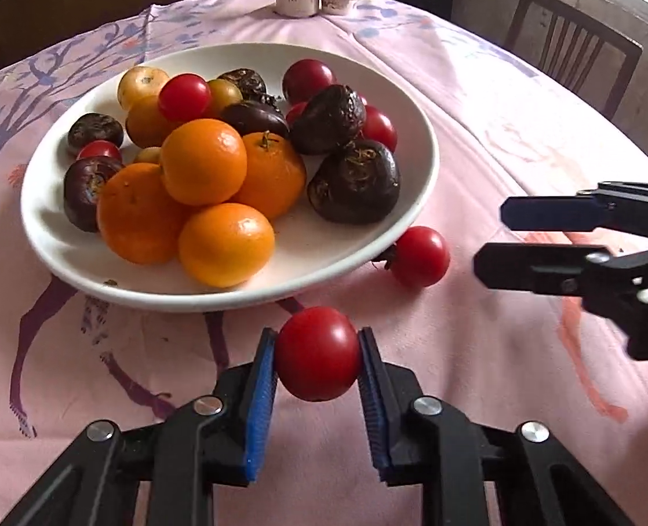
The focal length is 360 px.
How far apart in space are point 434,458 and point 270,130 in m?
0.164

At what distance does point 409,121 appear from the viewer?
0.702 ft

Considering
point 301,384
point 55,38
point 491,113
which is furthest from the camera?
point 55,38

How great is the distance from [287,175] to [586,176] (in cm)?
26.2

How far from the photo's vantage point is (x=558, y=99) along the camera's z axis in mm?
323

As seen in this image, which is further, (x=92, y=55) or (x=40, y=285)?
(x=92, y=55)

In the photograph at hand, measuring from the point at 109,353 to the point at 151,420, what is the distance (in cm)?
3.9

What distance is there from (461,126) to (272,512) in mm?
286

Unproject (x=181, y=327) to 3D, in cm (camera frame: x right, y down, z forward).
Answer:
(-6.4, 3.0, 15.1)

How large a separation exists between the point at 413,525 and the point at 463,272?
0.125 metres

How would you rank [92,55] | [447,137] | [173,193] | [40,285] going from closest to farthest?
[173,193], [40,285], [447,137], [92,55]

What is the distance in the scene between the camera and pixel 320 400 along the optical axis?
0.112 meters

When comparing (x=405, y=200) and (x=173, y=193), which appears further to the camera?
(x=405, y=200)

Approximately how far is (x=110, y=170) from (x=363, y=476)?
0.184m

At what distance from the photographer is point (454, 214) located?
203 millimetres

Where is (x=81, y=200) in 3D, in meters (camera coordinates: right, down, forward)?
(-0.123, -0.031, 0.149)

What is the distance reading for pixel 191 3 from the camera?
0.480 meters

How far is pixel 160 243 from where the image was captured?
0.141m

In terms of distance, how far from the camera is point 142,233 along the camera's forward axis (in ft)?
0.447

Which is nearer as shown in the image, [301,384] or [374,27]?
[301,384]

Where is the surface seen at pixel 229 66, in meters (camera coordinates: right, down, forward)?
(-0.081, -0.169, 0.267)

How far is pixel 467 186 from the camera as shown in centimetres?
21.8

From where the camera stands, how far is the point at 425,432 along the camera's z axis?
7.3cm
